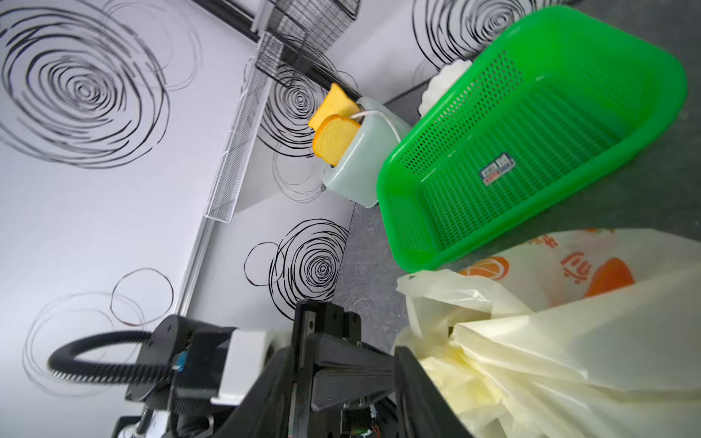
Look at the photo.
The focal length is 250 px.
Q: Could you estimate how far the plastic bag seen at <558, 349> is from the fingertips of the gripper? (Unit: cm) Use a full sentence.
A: The straight-line distance between the gripper tips and the plastic bag seen at <558, 349> is 11.0 cm.
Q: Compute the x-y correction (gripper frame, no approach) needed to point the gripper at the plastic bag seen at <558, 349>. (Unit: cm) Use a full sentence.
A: To line the gripper up with the plastic bag seen at <558, 349> in its own frame, it should move 10.6 cm right and 2.1 cm down.
